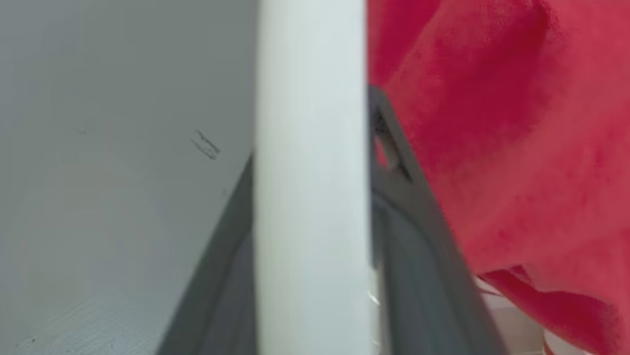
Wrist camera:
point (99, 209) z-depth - 374 mm.
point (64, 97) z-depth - 366 mm.
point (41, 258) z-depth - 364 mm.
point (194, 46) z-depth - 382 mm.
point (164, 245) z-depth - 384 mm.
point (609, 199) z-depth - 131 mm.
